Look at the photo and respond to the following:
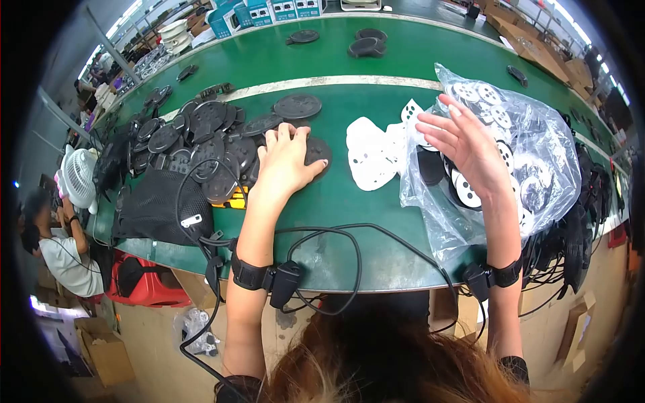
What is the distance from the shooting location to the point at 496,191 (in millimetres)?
183

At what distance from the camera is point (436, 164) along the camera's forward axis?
31.6cm

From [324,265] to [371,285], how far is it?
0.244 feet

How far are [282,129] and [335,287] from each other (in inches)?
9.58

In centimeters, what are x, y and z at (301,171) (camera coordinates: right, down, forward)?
(-3.9, -4.1, 25.9)

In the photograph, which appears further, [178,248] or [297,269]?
[178,248]

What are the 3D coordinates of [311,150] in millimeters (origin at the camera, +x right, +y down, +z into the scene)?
(-34, -89, 338)

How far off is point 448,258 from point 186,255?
45.9 centimetres

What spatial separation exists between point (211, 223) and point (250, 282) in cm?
15.3

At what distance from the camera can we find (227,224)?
32.5cm

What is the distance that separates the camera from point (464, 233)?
0.284 metres

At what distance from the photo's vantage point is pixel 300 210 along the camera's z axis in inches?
12.45

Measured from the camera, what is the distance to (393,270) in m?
0.282

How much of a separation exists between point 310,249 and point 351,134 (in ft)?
0.653

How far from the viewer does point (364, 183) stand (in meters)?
0.313

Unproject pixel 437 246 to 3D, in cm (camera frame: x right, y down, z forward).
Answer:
(15.6, 6.4, 27.4)

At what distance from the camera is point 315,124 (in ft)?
1.185

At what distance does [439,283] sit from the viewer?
0.884 ft

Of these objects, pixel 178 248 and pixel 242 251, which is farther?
pixel 178 248

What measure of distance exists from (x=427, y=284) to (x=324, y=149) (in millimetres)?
274
